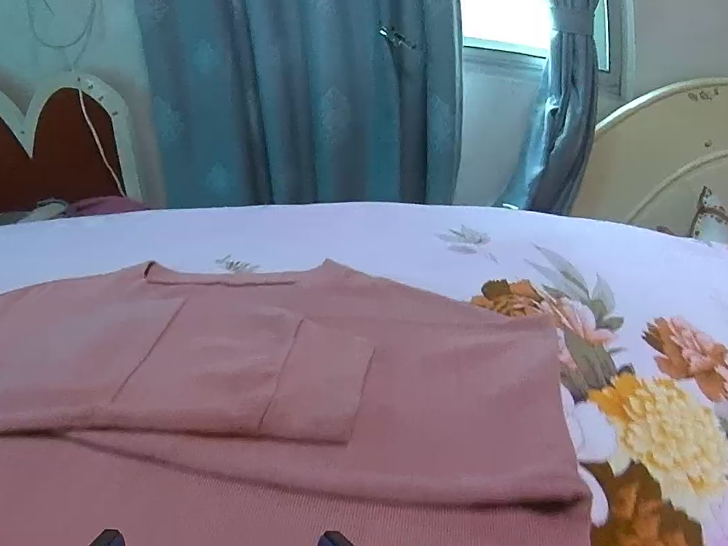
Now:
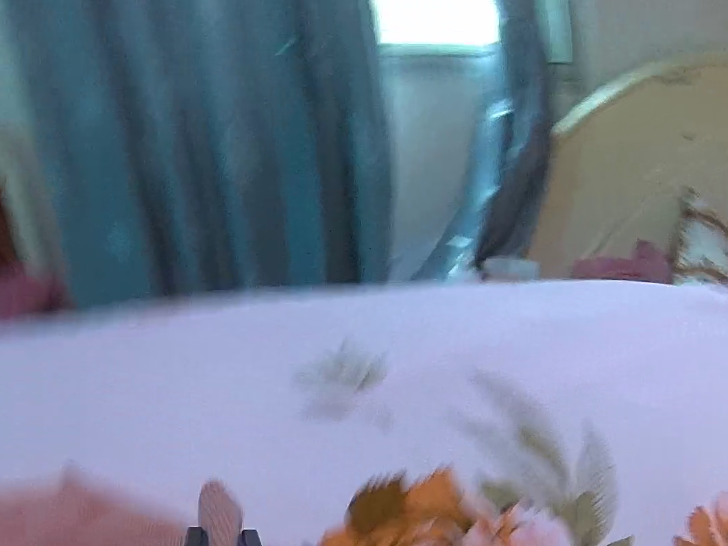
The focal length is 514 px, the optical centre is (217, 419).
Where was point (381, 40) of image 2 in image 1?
[462, 39]
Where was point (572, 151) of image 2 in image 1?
[608, 144]
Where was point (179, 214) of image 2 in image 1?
[276, 161]
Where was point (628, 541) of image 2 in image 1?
[622, 319]
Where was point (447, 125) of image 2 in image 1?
[506, 113]
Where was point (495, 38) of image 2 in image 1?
[551, 46]
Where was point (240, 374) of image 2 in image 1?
[405, 234]
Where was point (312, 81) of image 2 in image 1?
[400, 64]
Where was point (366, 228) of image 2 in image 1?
[434, 189]
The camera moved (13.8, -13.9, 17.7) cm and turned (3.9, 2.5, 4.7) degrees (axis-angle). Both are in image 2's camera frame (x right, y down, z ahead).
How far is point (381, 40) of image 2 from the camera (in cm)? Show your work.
Match in image 1: (462, 39)
Lens distortion: too large to triangulate
Depth by eye ≈ 74.6 cm
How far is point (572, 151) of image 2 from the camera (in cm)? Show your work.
Match in image 1: (608, 144)
Lens distortion: too large to triangulate
Depth by eye ≈ 79.9 cm
